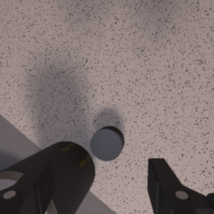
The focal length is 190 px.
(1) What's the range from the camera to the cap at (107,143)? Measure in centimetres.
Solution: 20.9 cm
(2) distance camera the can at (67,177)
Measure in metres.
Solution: 0.167 m
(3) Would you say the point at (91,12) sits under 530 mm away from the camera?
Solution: yes
